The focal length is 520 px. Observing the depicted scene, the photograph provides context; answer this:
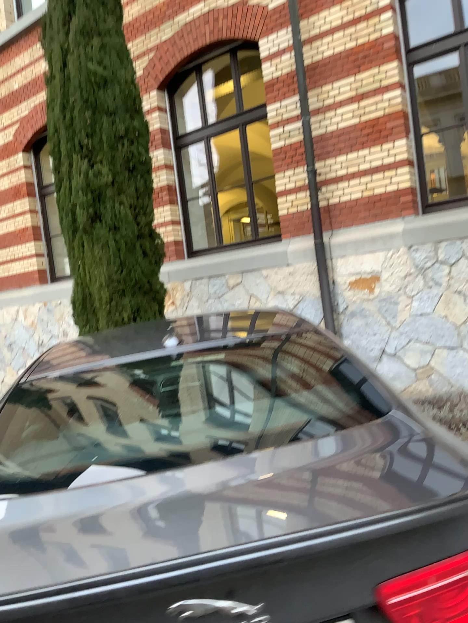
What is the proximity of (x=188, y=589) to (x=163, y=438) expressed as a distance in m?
0.57

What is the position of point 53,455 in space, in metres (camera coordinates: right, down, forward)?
(-0.50, 0.42, 1.45)

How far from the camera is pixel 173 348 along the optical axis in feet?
6.11

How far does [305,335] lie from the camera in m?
1.87

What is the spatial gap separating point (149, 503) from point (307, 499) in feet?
1.10

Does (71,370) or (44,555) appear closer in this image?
(44,555)

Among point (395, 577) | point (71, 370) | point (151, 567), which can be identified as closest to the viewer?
point (151, 567)

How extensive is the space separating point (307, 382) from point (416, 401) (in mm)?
2953

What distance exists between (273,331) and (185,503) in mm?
892

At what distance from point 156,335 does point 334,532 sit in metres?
1.20

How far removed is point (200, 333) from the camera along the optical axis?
1.89 meters

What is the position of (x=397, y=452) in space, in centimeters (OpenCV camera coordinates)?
(39, 35, 124)

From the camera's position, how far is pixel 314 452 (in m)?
1.25

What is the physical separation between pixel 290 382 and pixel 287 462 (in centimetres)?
55

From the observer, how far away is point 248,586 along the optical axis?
0.88 meters

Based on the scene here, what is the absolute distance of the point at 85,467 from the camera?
51.8 inches

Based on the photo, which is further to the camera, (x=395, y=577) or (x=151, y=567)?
(x=395, y=577)

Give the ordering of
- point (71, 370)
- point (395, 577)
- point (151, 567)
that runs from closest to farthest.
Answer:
point (151, 567), point (395, 577), point (71, 370)

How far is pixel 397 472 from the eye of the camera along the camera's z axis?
1136 millimetres

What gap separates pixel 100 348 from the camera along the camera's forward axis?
1.98m

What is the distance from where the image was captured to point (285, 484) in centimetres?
108

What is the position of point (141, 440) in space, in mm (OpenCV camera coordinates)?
(-252, 374, 1427)
